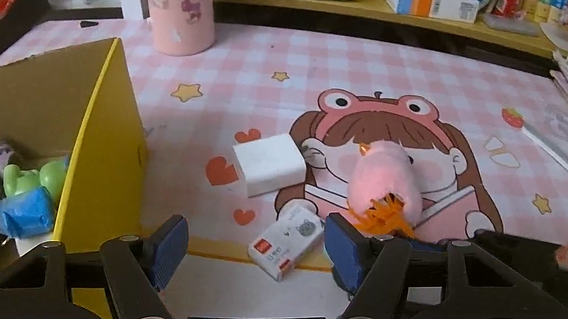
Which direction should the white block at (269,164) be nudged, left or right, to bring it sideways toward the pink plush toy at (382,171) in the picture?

right

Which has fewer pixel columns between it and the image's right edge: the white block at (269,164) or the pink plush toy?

the pink plush toy

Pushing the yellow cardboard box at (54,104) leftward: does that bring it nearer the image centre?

no

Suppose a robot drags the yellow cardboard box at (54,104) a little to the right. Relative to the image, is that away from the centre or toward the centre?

toward the centre

